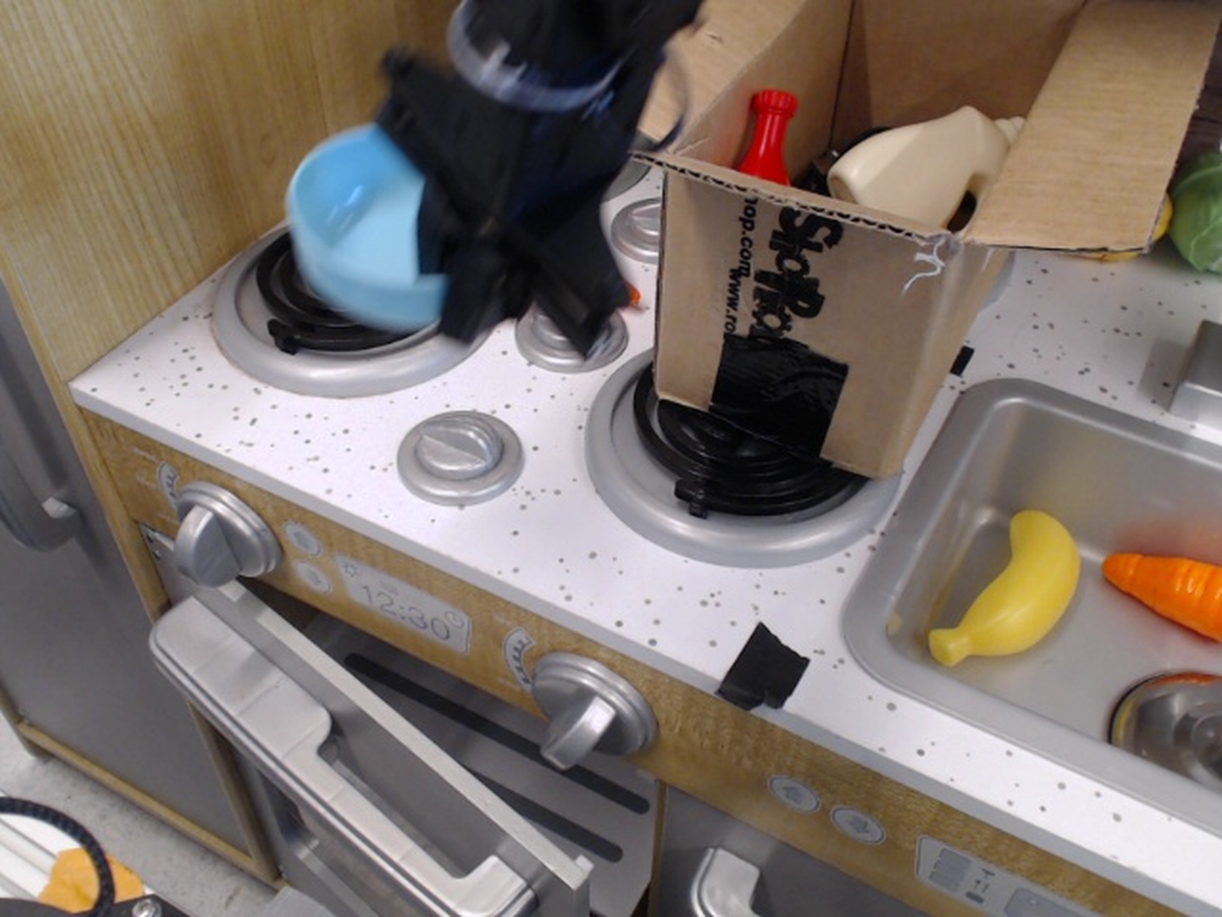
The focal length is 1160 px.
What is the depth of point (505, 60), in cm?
27.2
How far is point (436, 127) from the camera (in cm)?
31.7
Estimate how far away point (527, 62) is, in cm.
26.9
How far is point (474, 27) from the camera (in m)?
0.274
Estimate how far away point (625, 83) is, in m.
0.296
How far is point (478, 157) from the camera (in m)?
0.303
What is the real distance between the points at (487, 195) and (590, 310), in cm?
4.1
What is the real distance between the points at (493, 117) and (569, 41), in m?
0.033
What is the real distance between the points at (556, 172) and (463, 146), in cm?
2.5
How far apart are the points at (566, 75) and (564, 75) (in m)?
0.001
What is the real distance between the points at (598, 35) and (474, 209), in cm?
7.9
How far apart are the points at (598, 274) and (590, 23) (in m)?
0.065
